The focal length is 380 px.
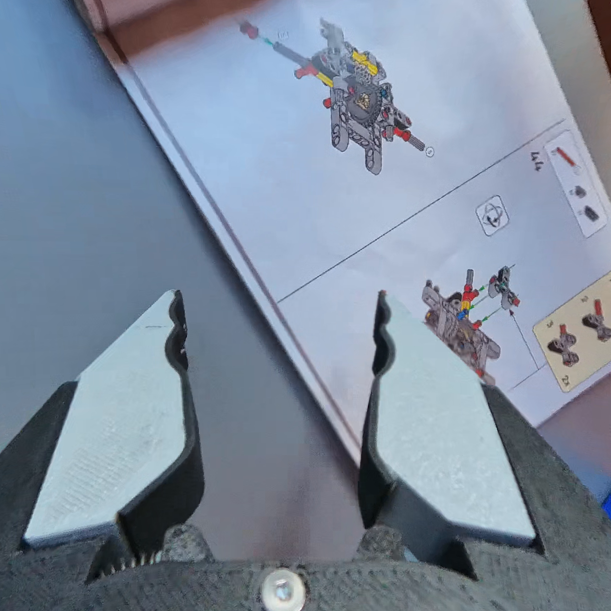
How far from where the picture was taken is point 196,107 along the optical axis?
161mm

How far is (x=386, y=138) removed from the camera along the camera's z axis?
0.610 ft

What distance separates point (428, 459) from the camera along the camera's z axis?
0.237ft

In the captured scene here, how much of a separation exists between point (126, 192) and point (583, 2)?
0.845ft

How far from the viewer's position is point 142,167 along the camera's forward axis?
15.8 centimetres

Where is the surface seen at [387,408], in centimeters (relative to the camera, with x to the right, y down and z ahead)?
(1.7, 2.3, 8.3)

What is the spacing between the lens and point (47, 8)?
0.486 feet

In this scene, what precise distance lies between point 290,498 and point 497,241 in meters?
0.164

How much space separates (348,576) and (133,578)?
0.029m

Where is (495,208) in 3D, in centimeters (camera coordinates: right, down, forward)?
(9.4, -4.8, 20.4)

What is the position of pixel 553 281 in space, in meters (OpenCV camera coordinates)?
(0.131, -0.011, 0.215)

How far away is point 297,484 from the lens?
0.177m

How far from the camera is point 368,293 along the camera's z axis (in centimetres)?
18.3

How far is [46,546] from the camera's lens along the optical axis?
2.12 inches

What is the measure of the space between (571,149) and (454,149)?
7.5 cm

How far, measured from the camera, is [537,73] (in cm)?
21.6
